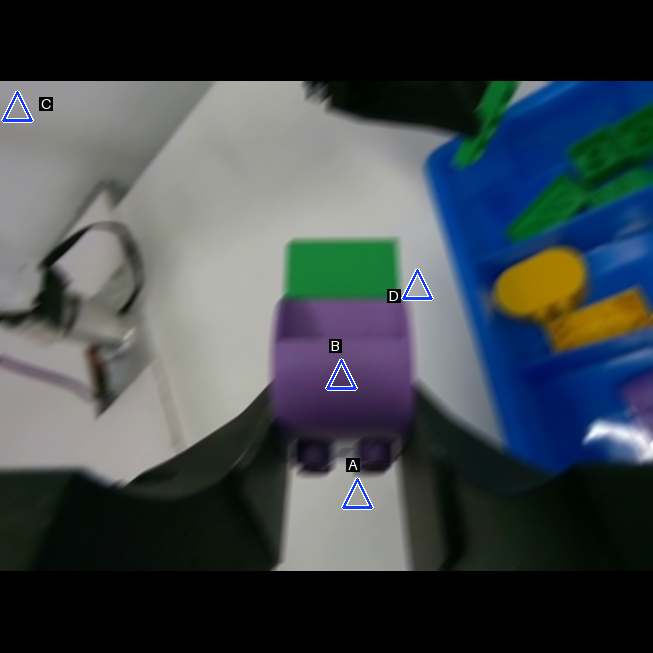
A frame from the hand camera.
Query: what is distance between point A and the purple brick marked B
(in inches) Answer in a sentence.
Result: The segment joining point A and the purple brick marked B has a length of 13.1in.
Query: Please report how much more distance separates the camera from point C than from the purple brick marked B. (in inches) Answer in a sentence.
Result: The extra depth of point C over the purple brick marked B is 25.1in.
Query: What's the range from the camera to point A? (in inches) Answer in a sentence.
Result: Point A lies at roughly 16.0in from the camera.
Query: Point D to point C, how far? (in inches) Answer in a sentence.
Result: The segment joining point D and point C has a length of 28.1in.
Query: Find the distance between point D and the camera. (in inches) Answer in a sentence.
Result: In this image, the depth of point D is roughly 16.7in.
